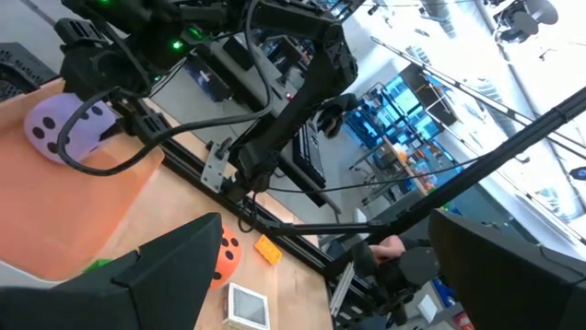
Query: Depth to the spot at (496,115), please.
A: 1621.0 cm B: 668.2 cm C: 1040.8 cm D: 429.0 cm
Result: D: 429.0 cm
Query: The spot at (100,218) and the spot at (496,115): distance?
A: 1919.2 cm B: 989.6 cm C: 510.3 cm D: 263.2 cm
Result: C: 510.3 cm
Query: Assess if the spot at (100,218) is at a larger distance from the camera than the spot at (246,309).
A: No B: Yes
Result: A: No
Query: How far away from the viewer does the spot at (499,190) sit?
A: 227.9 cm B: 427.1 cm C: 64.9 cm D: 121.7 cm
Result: B: 427.1 cm
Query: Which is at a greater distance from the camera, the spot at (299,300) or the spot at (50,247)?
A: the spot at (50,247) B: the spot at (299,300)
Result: B: the spot at (299,300)
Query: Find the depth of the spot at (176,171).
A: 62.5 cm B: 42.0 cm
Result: A: 62.5 cm
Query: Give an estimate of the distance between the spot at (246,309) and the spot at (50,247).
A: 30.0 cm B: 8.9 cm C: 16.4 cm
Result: A: 30.0 cm
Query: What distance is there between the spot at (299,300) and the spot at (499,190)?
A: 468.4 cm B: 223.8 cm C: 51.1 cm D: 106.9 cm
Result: A: 468.4 cm
